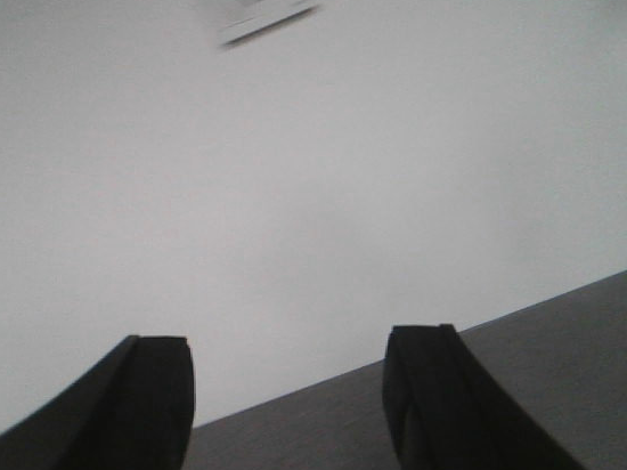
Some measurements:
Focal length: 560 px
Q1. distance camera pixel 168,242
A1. ~53.8cm

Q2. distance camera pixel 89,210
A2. ~51.5cm

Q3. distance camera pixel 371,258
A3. ~58.2cm

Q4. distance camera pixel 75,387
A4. ~8.9cm

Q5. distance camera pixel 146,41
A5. ~48.6cm

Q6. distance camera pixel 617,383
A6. ~57.0cm

